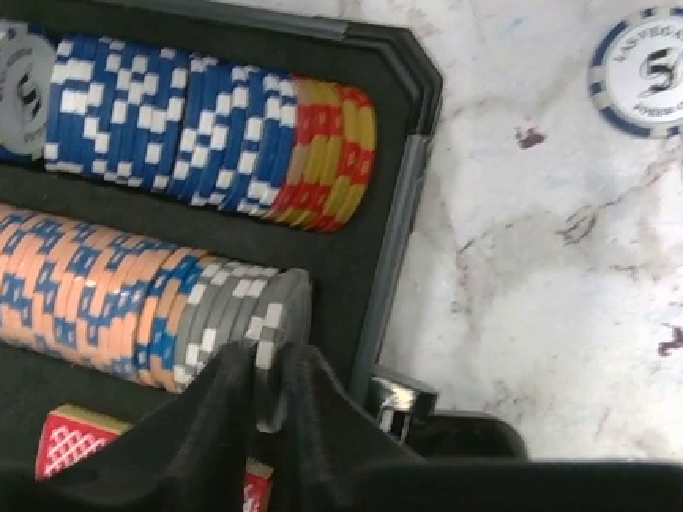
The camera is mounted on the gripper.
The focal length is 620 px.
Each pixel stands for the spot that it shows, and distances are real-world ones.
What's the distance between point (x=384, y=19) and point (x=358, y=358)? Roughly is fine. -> 0.12 meters
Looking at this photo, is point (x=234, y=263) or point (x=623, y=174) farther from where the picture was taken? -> point (x=623, y=174)
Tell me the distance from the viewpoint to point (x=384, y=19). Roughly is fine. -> 0.21 meters
